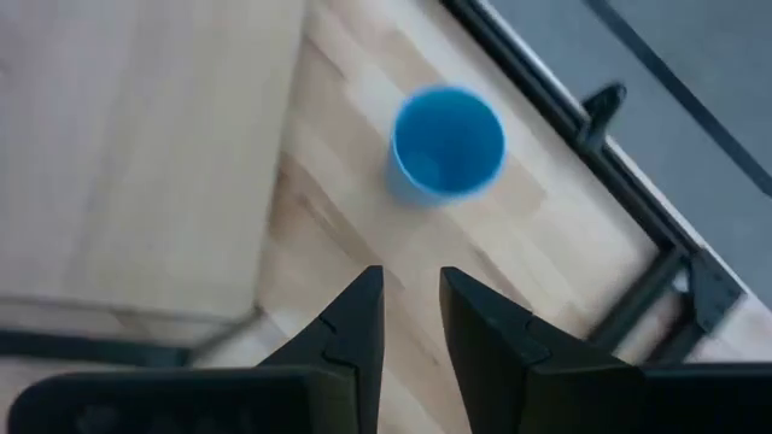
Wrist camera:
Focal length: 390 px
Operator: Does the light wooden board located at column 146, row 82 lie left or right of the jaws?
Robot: From what I can see, left.
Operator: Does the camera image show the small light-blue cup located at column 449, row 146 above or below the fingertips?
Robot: The small light-blue cup located at column 449, row 146 appears above the fingertips in the camera image.
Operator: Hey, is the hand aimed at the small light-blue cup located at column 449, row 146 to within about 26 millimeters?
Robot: No.
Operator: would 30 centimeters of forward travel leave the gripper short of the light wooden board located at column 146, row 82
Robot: No.
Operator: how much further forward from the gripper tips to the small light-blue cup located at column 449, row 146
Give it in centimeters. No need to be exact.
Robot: Something like 24 centimeters.
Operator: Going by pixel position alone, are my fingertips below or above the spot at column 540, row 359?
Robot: In the picture, the fingertips are above the spot at column 540, row 359.
